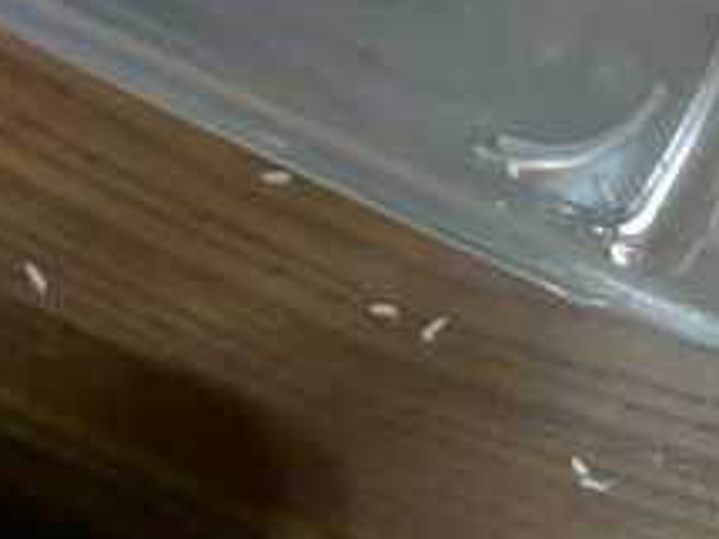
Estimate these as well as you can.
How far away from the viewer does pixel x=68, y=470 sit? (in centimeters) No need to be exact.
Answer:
roughly 25 centimeters
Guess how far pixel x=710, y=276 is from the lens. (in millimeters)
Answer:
roughly 237 millimeters
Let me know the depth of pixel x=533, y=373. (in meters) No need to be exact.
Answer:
roughly 0.24 meters
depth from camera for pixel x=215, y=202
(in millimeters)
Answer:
roughly 243 millimeters
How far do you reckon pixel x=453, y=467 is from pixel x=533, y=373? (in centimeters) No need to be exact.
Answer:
roughly 3 centimeters
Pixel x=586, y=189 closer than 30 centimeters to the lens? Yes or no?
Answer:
yes
